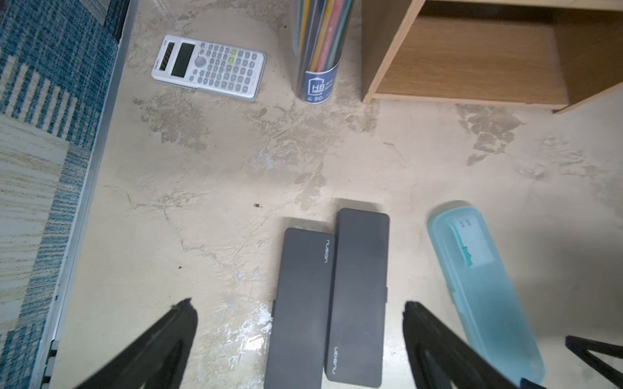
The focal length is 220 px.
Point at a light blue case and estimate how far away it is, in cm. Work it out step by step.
Pixel: (500, 338)
Edges: (457, 311), (513, 288)
Span in pixels = sqrt((513 - 457)^2 + (311 - 288)^2) = 61 px
Actual span ≈ 7.8 cm
Depth = focal length * actual span / span in pixels = 220 * 7.8 / 61 = 28.1 cm
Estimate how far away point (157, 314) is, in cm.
29.3
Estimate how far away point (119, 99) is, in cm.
35.2
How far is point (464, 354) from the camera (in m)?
0.07
